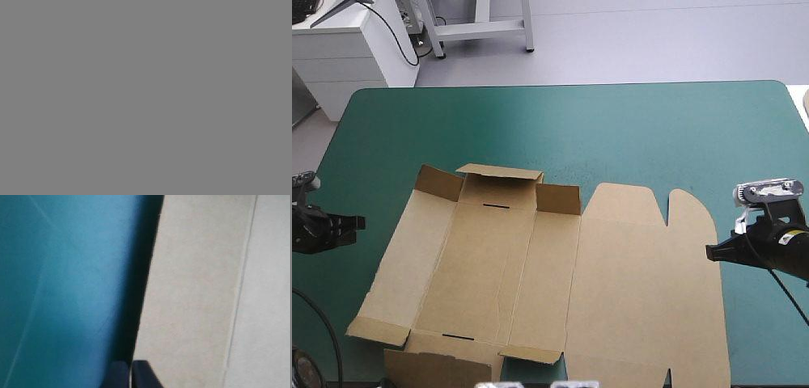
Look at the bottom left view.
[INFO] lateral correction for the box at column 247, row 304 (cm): 10 to the right
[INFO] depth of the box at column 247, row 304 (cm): 27
